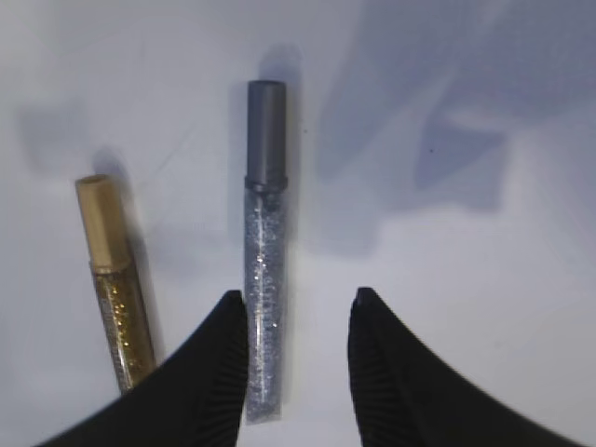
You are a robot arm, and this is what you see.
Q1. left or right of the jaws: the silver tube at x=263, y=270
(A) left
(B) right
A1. (A) left

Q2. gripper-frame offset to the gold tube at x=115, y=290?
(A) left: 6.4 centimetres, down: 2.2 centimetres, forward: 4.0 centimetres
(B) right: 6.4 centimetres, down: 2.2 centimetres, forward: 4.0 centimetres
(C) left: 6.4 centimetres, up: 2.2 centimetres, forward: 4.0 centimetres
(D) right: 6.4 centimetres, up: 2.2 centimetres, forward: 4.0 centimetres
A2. (A) left: 6.4 centimetres, down: 2.2 centimetres, forward: 4.0 centimetres

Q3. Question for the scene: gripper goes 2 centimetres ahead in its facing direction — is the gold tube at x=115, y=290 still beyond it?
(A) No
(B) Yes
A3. (B) Yes

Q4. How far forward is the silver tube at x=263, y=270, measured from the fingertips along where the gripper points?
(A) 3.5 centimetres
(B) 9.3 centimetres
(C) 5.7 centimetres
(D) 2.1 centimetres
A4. (A) 3.5 centimetres

